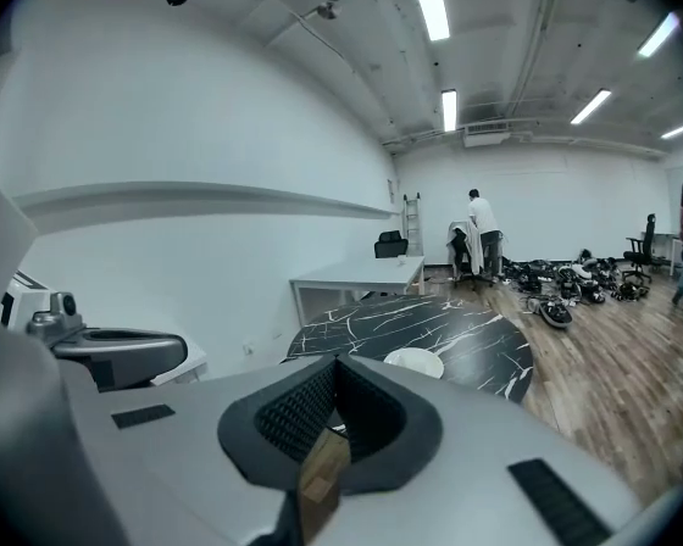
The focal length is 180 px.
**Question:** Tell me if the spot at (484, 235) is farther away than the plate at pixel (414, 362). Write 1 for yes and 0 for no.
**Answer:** 1

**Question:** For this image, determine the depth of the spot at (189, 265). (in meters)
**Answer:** Its depth is about 0.886 meters.

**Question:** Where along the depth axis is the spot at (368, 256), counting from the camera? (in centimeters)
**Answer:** The camera is 298.2 centimeters from the spot at (368, 256).

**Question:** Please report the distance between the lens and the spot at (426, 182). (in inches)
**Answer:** Its depth is about 157.3 inches.

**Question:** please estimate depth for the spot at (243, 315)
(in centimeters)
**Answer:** Roughly 119.2 centimeters from the viewpoint.

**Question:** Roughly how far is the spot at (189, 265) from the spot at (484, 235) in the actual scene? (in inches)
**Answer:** Around 148.7 inches, point to point.

